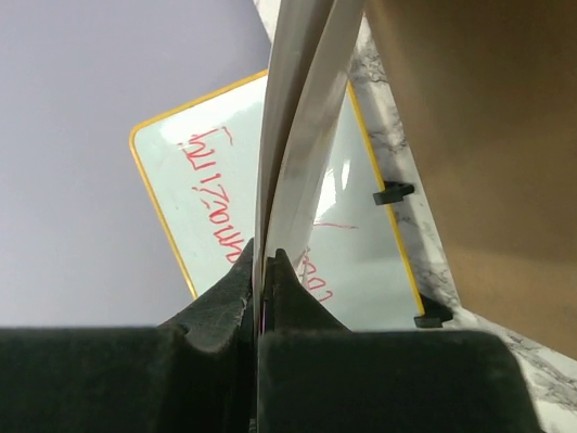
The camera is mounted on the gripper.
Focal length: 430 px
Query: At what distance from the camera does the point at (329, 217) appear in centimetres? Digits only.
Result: 47.6
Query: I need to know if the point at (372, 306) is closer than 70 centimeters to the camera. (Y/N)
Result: Y.
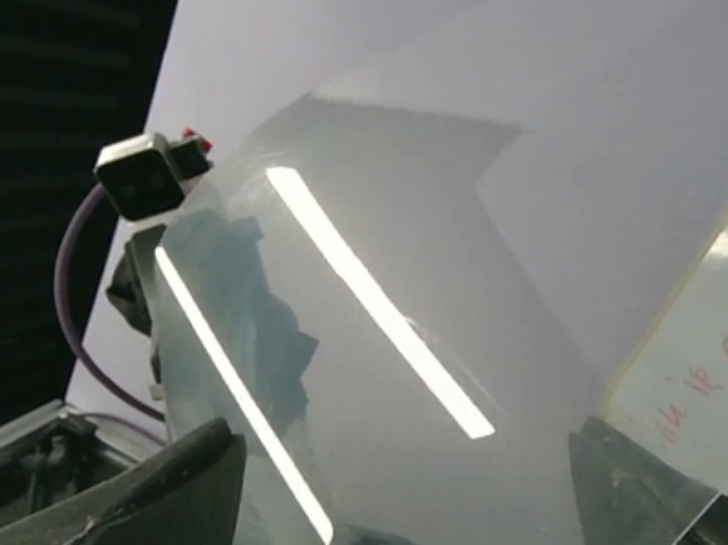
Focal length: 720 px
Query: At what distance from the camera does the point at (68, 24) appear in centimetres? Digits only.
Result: 247.0
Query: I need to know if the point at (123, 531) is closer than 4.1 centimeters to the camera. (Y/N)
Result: N.
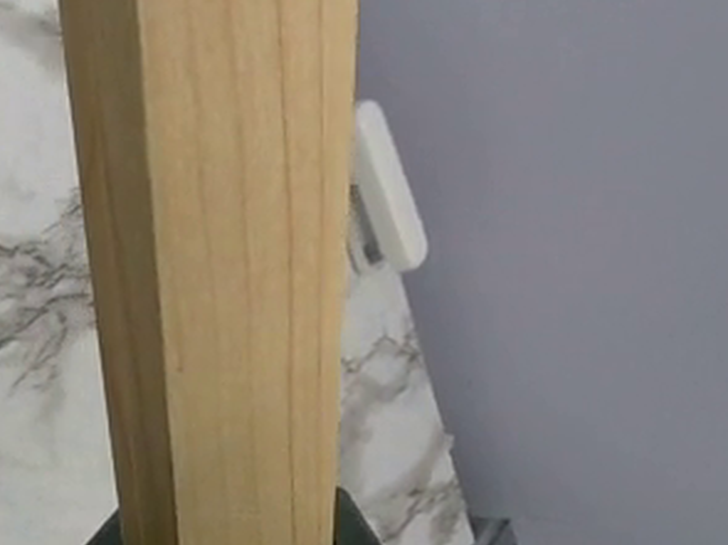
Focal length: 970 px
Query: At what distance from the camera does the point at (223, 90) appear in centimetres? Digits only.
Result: 6.7
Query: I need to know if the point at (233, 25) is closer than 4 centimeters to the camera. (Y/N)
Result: N.
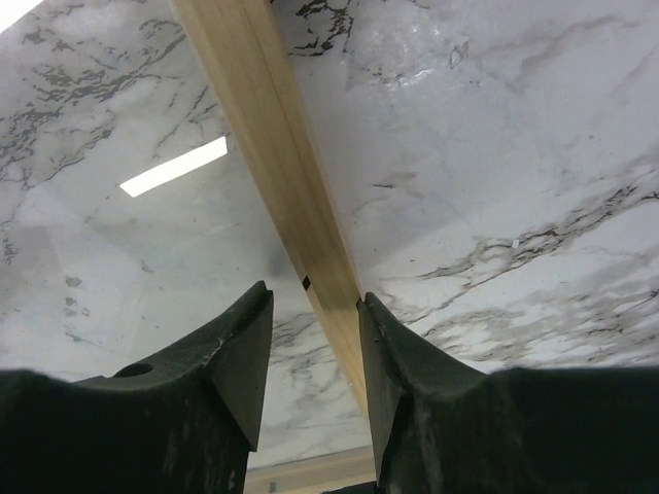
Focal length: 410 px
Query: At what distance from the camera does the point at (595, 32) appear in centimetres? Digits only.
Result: 10.9
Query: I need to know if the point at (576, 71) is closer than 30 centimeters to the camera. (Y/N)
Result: Y.
